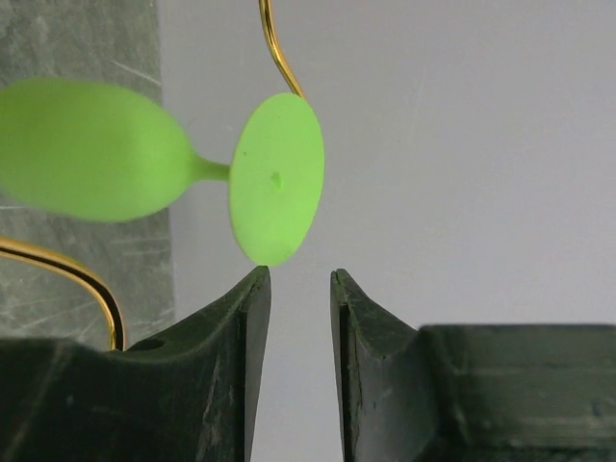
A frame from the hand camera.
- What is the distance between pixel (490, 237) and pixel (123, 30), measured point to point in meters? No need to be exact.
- 0.41 m
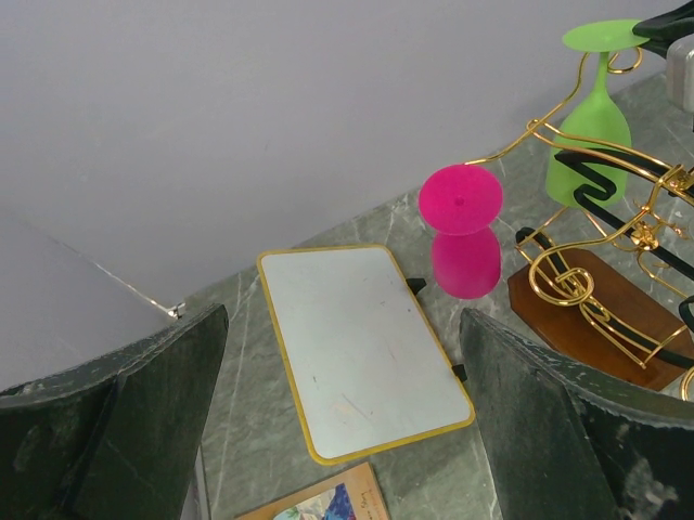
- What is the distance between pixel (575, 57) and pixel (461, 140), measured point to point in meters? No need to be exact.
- 0.21 m
